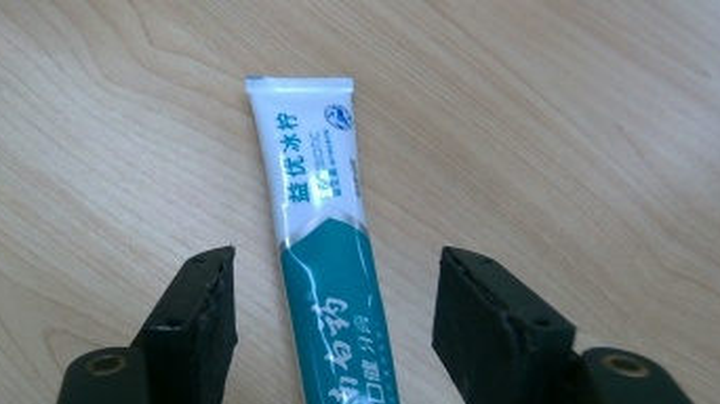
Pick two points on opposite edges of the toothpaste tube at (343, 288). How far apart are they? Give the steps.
Real size ≈ 3.2 cm
Opposite edges: (288, 297), (377, 284)
Size in pixels = √((377 − 288)² + (297 − 284)²) = 90 px
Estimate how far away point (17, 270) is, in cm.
17.1
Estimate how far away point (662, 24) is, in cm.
23.2
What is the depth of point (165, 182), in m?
0.18
